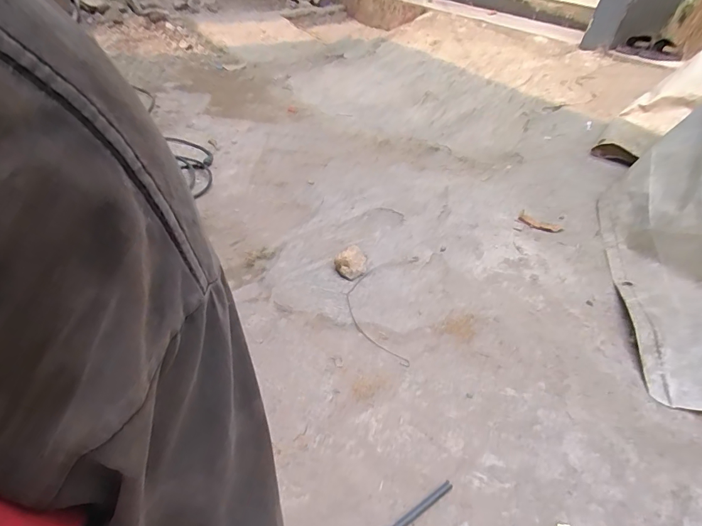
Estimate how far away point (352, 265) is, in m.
0.81
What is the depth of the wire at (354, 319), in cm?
78.8
